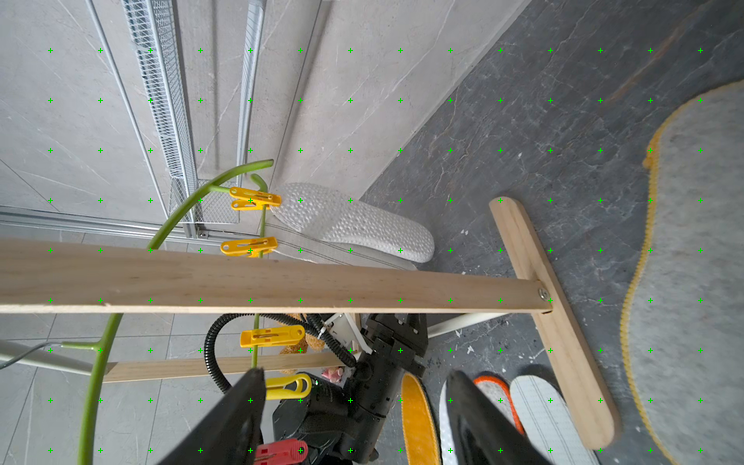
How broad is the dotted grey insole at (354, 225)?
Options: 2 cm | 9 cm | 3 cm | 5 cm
5 cm
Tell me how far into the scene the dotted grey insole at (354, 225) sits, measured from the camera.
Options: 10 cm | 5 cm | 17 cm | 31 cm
31 cm
